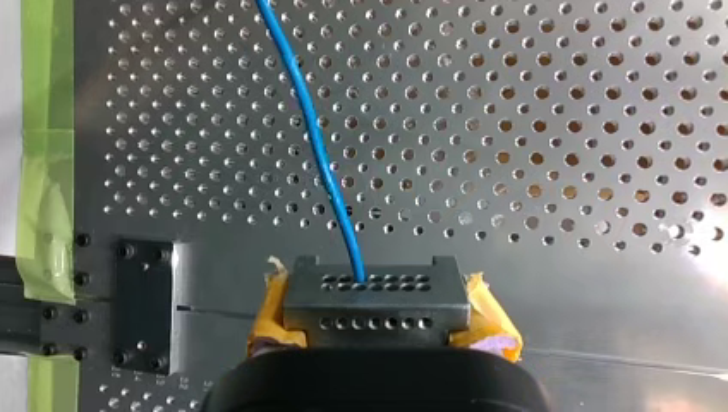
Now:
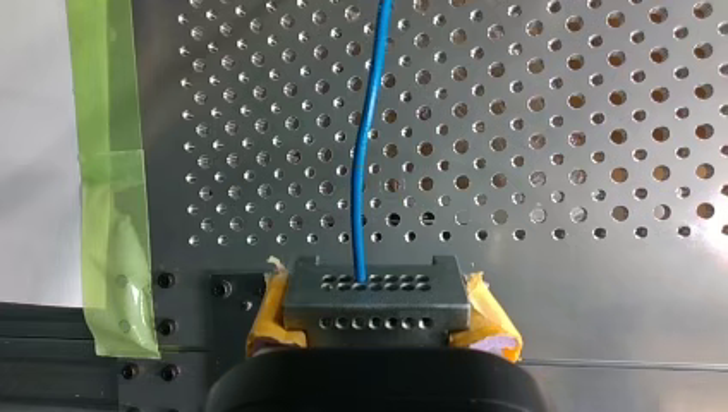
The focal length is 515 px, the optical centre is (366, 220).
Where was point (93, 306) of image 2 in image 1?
[24, 256]
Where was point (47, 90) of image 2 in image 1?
[1, 72]
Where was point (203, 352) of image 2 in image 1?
[109, 302]
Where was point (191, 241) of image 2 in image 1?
[106, 209]
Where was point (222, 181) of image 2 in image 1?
[134, 161]
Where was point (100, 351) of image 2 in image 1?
[27, 294]
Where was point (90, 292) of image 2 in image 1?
[22, 244]
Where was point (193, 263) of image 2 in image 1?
[106, 228]
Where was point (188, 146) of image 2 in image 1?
[109, 130]
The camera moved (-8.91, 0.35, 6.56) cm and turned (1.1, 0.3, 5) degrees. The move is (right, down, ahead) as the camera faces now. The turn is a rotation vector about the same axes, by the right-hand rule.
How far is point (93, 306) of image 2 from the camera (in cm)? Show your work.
In image 1: (24, 256)
Lens distortion: small
Without the rotation = (24, 256) rotated by (-1.1, -0.3, -5) degrees = (24, 296)
Disparity in x = 24 − 93 = -69 px
Pixels from centre = 24 − 366 = -342 px
Depth = (focal length × move right − pixels from centre × move ahead) / disparity = (515 × (-8.91) − (-342) × 6.56) / (-69) = (-4588.65 − (-2243.52)) / (-69) = -2345.13 / (-69) = 34.0 cm
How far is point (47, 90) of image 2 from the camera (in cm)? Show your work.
In image 1: (1, 72)
Lens distortion: small
Without the rotation = (1, 72) rotated by (-1.1, -0.3, -5) degrees = (-12, 114)
Disparity in x = -12 − 47 = -59 px
Pixels from centre = -12 − 366 = -378 px
Depth = (focal length × move right − pixels from centre × move ahead) / disparity = (515 × (-8.91) − (-378) × 6.56) / (-59) = (-4588.65 − (-2479.68)) / (-59) = -2108.97 / (-59) = 35.7 cm
